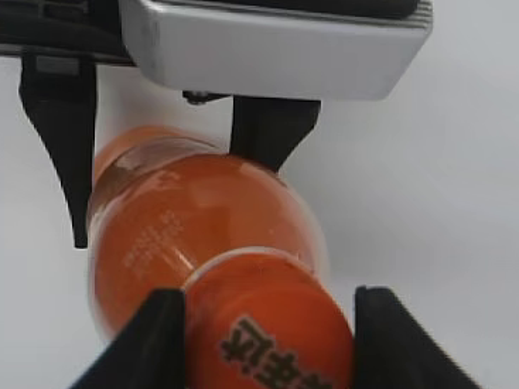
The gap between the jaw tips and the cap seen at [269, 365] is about 0.4 inches.
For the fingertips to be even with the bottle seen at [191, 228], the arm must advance 1.1 inches.
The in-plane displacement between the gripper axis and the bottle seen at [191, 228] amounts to 0.6 inches left and 0.3 inches up.
